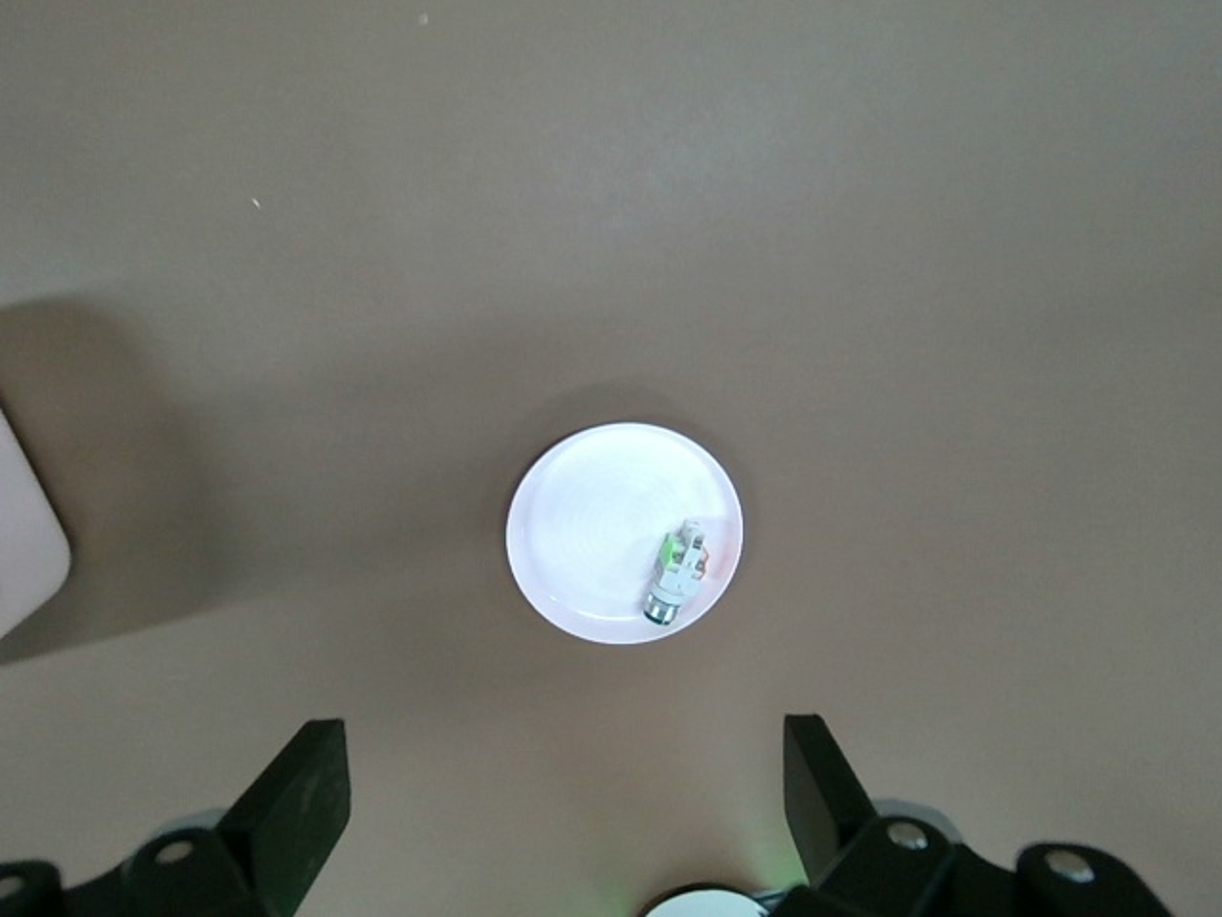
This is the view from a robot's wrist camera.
Q1. The box at [23, 526] needs to end up where the pink plate at [625, 532] is; how far left/right, up/down and forward/back should it go by the camera's axes? I need it in millimeters. Count right and up and forward as positive.
A1. 416, -11, 83

Q2. Would you say the pink plate at [625, 532] is narrower than 100mm? Reply YES or NO.
A2. NO

